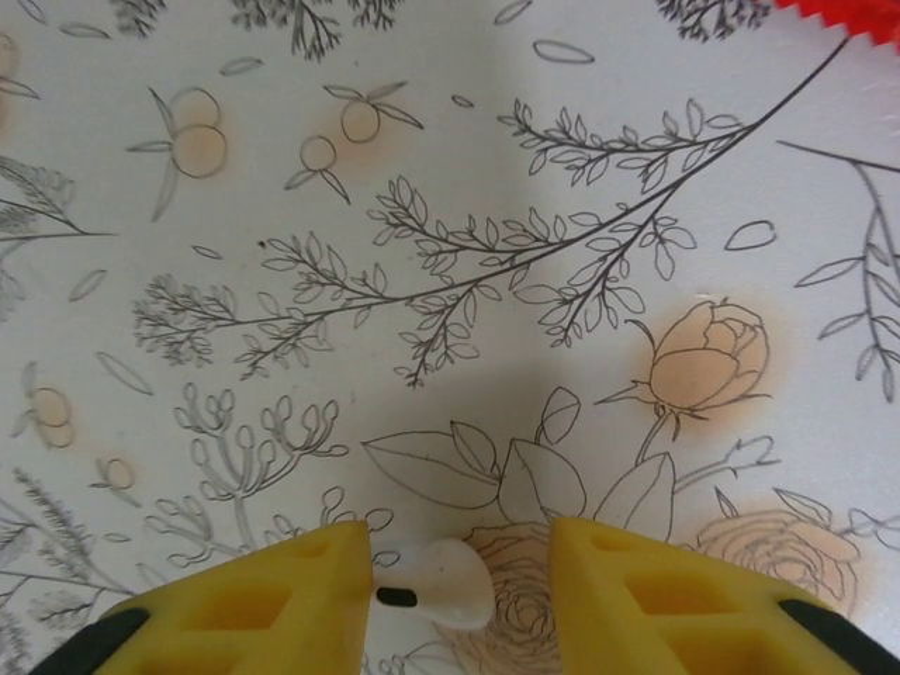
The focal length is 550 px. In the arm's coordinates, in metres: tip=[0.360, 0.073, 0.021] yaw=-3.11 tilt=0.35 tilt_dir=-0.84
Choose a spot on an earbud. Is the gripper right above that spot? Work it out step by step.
Earbud: at (438, 585)
Going straight down, the gripper lands at: (469, 523)
Gap right in the image ≈ -0.005 m
Gap up in the image ≈ -0.013 m
Image right, in the arm's axes = (cos(yaw), sin(yaw)) = (cos(-3.11), sin(-3.11)) = (-1.000, -0.032)
Image up, in the arm's axes = (-sin(yaw), cos(yaw)) = (0.032, -1.000)
Move = gap right × image right + gap up × image up = -0.005 × (-1.000, -0.032) + (-0.013) × (0.032, -1.000) = (0.005, 0.013) m
New position = tip + move = (0.360, 0.073) + (0.005, 0.013) = (0.365, 0.086) m
Length of the move = √(0.005² + 0.013²) = 0.014 m
Lined up (within 0.02 m)? 0.014 < 0.02, so yes
